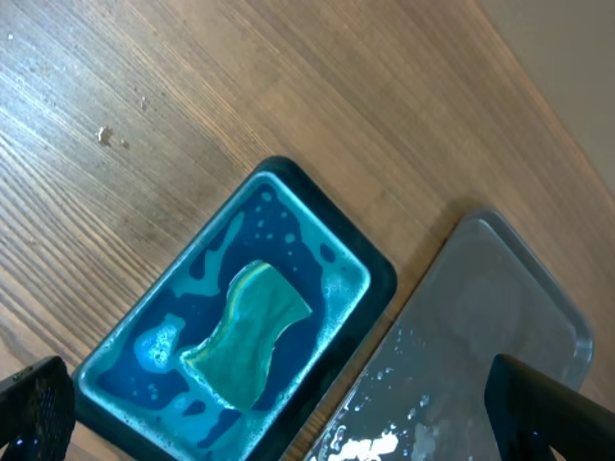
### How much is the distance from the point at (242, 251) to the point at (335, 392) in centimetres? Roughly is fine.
18

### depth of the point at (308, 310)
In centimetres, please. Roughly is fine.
41

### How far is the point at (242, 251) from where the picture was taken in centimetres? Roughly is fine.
39

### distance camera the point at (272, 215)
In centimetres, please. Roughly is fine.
41

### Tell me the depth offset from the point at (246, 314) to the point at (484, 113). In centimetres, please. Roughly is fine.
15

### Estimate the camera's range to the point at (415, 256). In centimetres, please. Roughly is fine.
48

